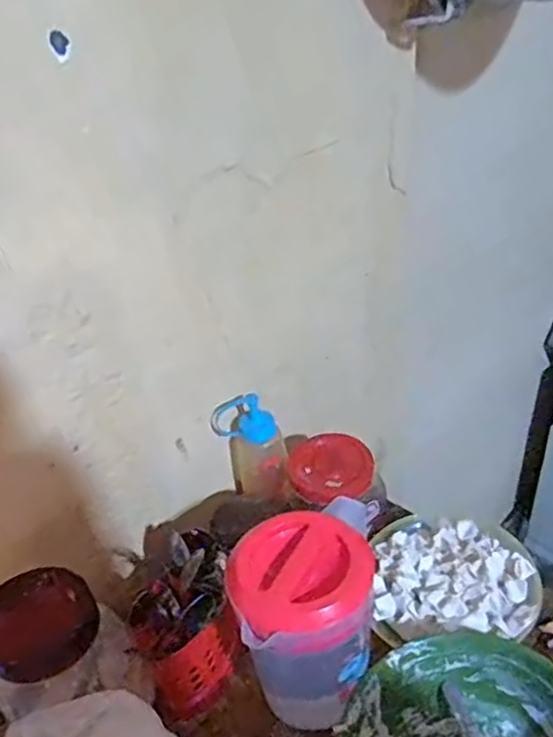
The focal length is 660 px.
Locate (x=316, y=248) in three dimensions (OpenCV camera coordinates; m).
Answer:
(0.054, -0.147, 0.859)

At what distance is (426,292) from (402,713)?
3.820 feet

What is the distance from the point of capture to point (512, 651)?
61.9cm

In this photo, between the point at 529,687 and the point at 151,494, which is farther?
the point at 151,494

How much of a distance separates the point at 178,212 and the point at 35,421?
0.238 m

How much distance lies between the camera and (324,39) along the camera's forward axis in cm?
72.5

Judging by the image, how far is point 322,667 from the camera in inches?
23.94

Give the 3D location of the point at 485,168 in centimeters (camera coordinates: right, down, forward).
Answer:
(45.9, -42.9, 147.0)

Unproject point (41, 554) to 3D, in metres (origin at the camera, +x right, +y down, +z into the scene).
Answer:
(-0.246, 0.199, 0.707)

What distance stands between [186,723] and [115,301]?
43.9cm

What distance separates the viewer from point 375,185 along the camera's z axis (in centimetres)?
87.3

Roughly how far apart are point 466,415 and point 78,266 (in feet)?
4.201

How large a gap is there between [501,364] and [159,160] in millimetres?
1220

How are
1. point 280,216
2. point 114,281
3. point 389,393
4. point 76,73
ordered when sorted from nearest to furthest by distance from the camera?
point 76,73, point 114,281, point 280,216, point 389,393

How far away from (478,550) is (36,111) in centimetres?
63.0

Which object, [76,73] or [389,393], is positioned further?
[389,393]

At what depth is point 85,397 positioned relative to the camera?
0.678m

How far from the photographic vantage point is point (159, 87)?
61.4cm

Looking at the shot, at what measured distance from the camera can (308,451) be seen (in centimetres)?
80.4

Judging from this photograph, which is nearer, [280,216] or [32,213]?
[32,213]

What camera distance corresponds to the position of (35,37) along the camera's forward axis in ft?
1.801

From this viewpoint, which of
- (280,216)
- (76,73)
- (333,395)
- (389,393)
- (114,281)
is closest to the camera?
(76,73)

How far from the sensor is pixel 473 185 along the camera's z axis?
1.501 metres
